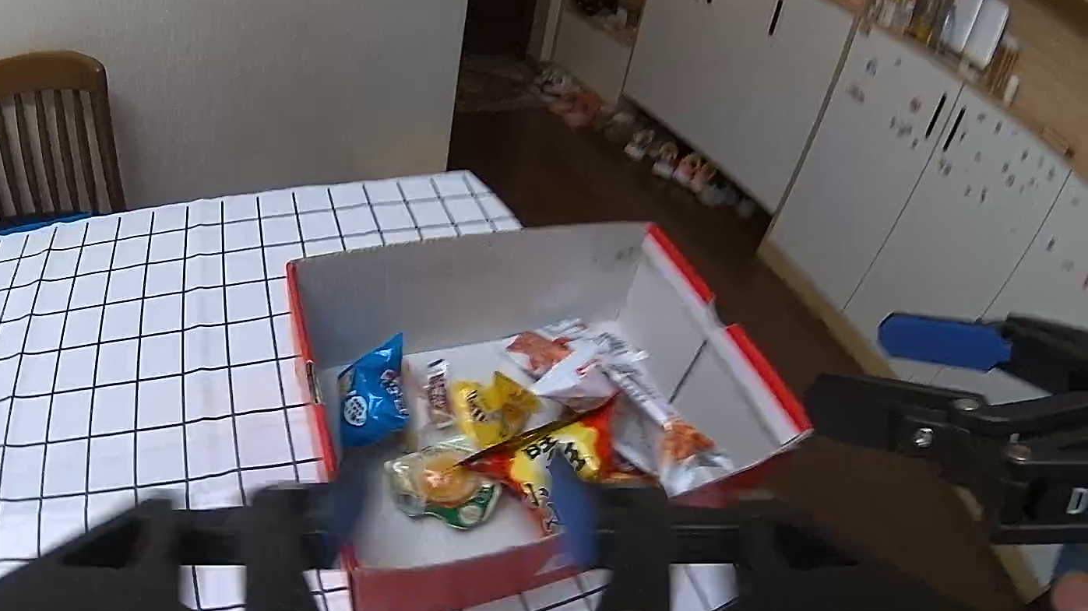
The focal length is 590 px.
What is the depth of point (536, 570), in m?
0.294
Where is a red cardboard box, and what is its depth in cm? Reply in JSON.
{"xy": [458, 299], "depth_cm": 43.7}
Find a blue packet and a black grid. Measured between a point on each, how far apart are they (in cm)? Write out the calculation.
Blue packet: at (371, 397), depth ≈ 36.7 cm
Black grid: at (34, 383), depth ≈ 38.7 cm
Gap in the image plane ≈ 29.5 cm
Depth gap = 38.7 − 36.7 = 2.0 cm
Distance = √(gap in the image plane² + depth gap²) = √(29.5² + 2.0²) = 29.6 cm
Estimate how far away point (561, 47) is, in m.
2.880
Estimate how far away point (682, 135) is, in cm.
223.7
